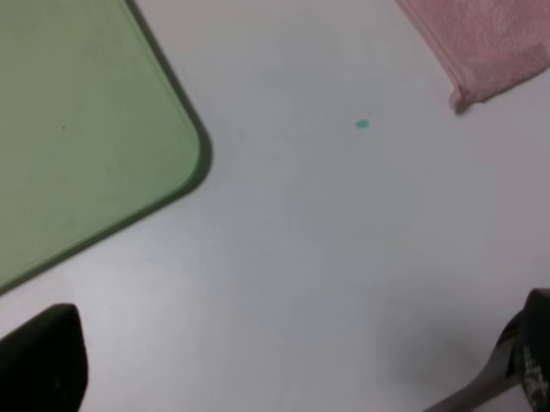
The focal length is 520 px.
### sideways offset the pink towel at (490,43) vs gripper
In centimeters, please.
Close to 14.0 centimetres to the right.

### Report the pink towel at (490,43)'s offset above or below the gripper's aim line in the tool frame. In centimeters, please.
Should be 4.0 centimetres up.

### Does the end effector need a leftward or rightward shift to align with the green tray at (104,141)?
I'd say left.

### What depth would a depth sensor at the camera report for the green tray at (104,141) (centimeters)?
Maybe 35.7 centimetres.

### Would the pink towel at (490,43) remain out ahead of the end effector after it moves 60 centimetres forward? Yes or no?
no

